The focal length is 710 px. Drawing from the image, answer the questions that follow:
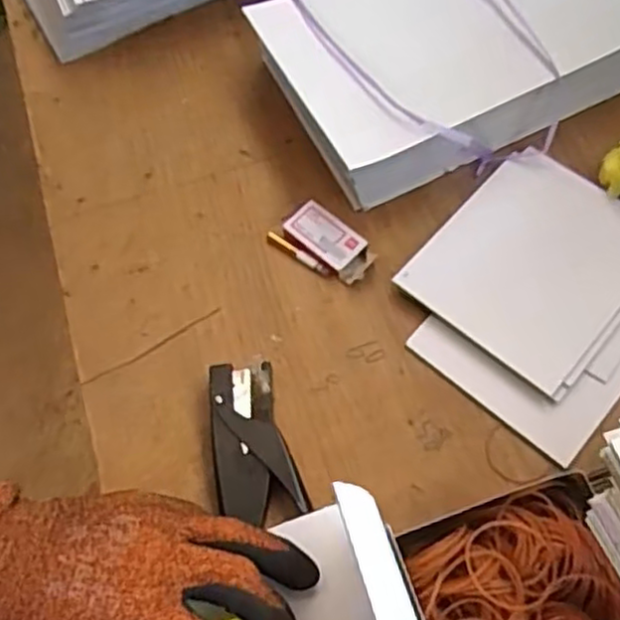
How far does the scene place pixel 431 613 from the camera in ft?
1.401

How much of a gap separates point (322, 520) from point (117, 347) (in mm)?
291

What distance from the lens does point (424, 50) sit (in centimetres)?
71.2

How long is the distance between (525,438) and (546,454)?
0.065 feet

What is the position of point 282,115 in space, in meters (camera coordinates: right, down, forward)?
(-0.026, -0.193, 0.701)

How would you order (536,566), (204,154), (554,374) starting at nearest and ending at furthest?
(536,566), (554,374), (204,154)

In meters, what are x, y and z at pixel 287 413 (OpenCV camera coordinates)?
(-0.016, 0.081, 0.557)

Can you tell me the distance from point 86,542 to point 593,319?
41.7cm

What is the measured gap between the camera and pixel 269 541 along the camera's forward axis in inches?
14.01

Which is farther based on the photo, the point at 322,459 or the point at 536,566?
the point at 322,459

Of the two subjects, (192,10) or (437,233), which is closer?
(437,233)

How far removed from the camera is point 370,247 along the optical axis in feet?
2.021

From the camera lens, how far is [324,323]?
0.596 m

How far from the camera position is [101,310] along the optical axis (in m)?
0.618

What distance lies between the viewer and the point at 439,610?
16.88 inches

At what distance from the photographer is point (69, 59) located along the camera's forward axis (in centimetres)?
76.1

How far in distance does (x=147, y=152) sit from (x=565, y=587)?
20.94 inches

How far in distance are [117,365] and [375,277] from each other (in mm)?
227

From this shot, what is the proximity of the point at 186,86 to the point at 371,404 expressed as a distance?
0.401 metres

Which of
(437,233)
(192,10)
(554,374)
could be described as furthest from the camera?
(192,10)

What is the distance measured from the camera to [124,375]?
23.37 inches

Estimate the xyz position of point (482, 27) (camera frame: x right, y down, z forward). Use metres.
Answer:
(0.175, -0.285, 0.697)

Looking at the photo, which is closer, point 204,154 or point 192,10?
point 204,154
